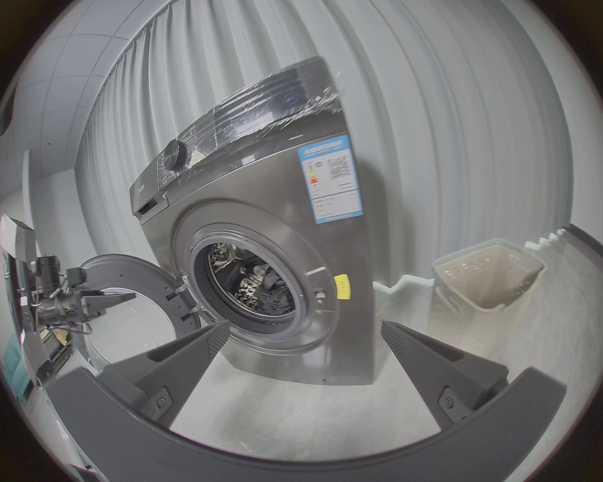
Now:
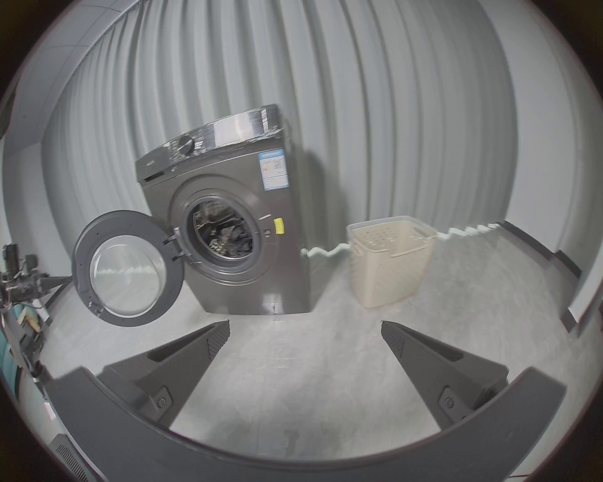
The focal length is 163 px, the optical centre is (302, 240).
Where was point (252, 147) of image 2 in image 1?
[282, 139]
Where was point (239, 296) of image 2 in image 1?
[276, 363]
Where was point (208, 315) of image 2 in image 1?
[236, 371]
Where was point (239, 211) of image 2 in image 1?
[269, 260]
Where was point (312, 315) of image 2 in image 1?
[376, 387]
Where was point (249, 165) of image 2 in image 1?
[280, 176]
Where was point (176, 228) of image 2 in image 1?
[184, 276]
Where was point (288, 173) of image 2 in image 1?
[358, 187]
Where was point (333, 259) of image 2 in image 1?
[397, 298]
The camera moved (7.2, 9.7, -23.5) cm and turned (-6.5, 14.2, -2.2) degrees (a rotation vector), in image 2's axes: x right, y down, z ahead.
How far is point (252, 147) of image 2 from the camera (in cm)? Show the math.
In image 1: (282, 139)
Lens distortion: too large to triangulate
Depth by eye ≈ 40.8 cm
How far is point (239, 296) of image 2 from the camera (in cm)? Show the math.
In image 1: (276, 363)
Lens distortion: too large to triangulate
Depth by eye ≈ 70.3 cm
